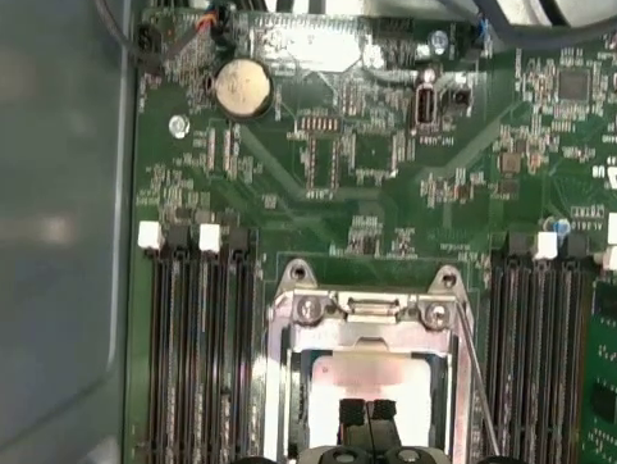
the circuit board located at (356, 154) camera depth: 18.7 cm
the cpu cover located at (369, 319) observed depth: 18.2 cm
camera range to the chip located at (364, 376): 18.0 cm
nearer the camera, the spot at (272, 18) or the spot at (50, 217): the spot at (50, 217)
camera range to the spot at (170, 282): 18.8 cm
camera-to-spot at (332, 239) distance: 18.8 cm
